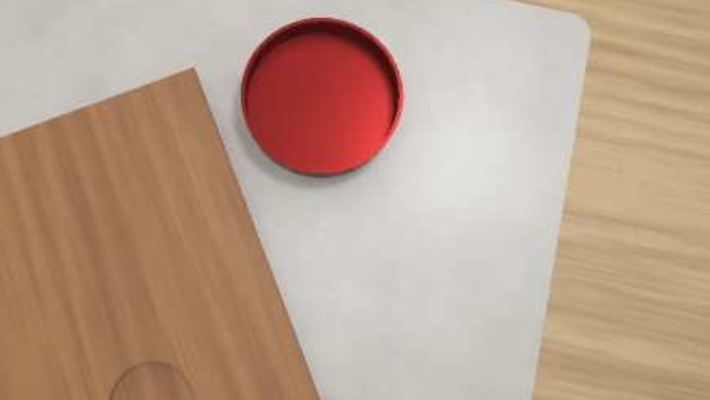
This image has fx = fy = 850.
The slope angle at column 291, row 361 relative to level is 0 degrees.
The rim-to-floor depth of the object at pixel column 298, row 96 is 1 cm.
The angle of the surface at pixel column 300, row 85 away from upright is 90 degrees.
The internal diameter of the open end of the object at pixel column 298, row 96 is 6 cm.
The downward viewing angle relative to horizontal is 78 degrees.
